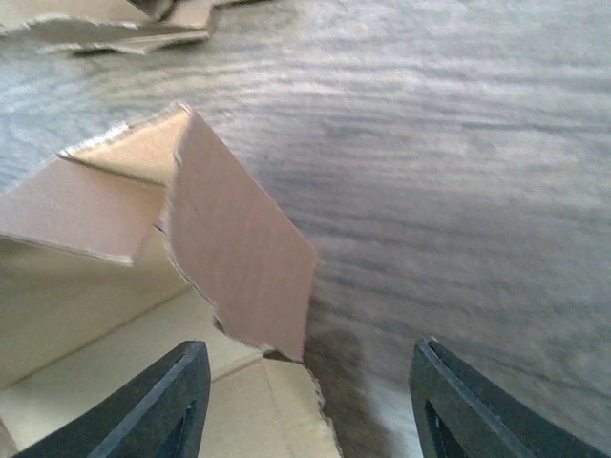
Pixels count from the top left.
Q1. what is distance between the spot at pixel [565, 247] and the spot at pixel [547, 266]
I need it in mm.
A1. 10mm.

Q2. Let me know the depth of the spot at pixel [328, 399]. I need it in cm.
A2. 17.1cm.

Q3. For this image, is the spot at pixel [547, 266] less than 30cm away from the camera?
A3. Yes.

